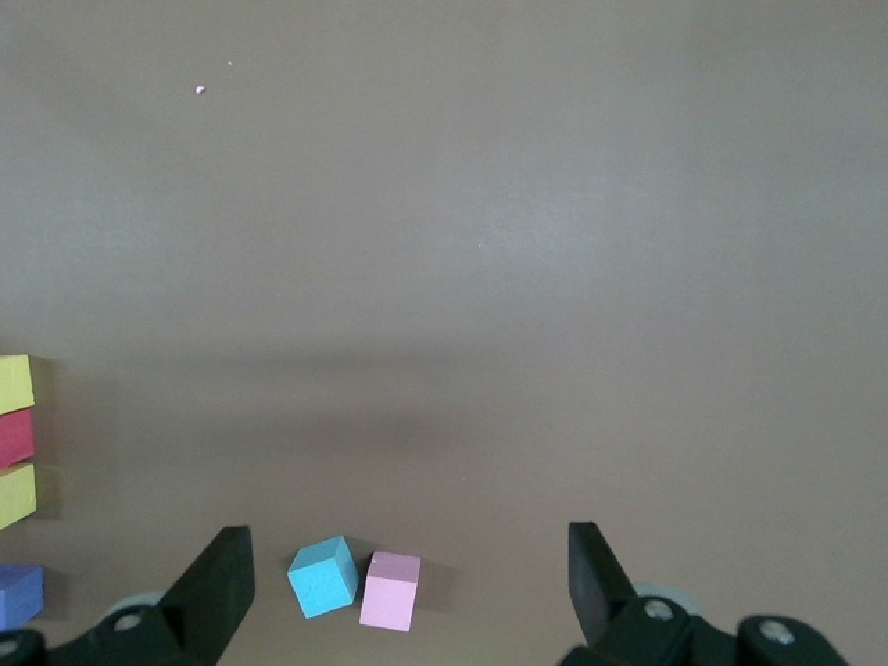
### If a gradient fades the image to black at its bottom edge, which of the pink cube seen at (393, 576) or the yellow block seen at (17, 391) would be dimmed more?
the pink cube

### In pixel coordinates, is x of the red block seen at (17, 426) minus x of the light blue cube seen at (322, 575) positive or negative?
negative

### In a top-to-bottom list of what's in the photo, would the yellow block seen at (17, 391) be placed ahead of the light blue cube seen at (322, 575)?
yes

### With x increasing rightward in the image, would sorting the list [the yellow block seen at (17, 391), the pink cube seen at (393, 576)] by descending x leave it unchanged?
no

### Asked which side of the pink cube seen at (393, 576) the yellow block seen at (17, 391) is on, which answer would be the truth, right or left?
left

